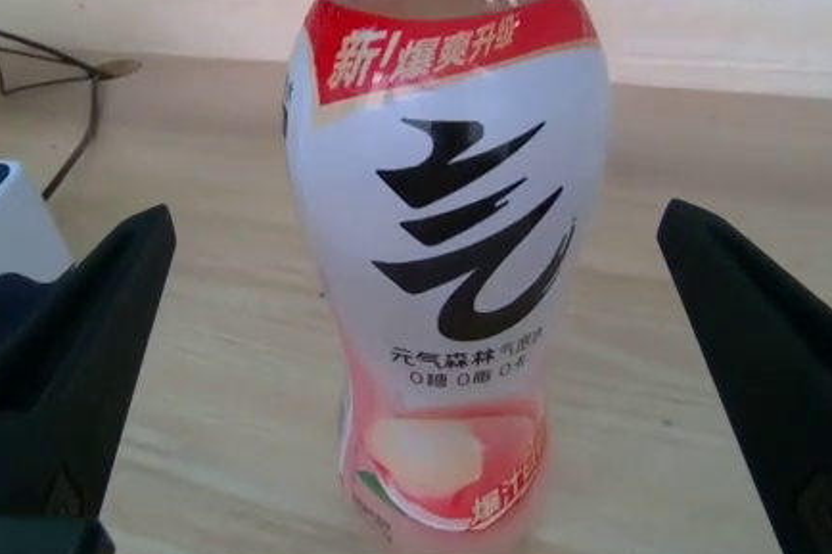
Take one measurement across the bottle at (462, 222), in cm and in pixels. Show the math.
Physical span ~ 5.3 cm
Edge pixels: (305, 222), (585, 222)
Apparent span = 585 - 305 = 280 px
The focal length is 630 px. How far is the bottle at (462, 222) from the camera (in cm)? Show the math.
Distance from the camera = focal length * physical span / apparent span = 630 * 5.3 / 280 = 11.9 cm
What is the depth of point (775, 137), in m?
0.374
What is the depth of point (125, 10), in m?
0.556
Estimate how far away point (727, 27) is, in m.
0.414
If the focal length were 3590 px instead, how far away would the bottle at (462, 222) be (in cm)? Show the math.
Distance from the camera = focal length * physical span / apparent span = 3590 * 5.3 / 280 = 68.0 cm
